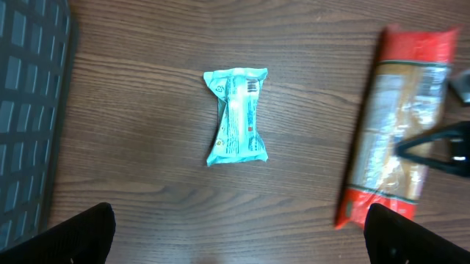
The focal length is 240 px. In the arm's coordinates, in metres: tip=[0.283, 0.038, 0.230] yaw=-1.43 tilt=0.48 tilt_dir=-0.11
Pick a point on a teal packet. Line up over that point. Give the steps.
Teal packet: at (236, 83)
Spot straight below the gripper: (213, 159)
Gap right in the image ≈ 0.027 m
Gap up in the image ≈ 0.097 m
Image right, in the arm's axes = (cos(yaw), sin(yaw)) = (cos(-1.43), sin(-1.43)) = (0.140, -0.990)
Image up, in the arm's axes = (-sin(yaw), cos(yaw)) = (0.990, 0.140)
Move = gap right × image right + gap up × image up = 0.027 × (0.140, -0.990) + 0.097 × (0.990, 0.140) = (0.100, -0.013) m
Goal = tip + move = (0.283, 0.038) + (0.100, -0.013) = (0.383, 0.025) m
Length of the move = √(0.100² + (-0.013)²) = 0.101 m
Lined up before moving (within 0.02 m)? 0.101 ≥ 0.02, so no
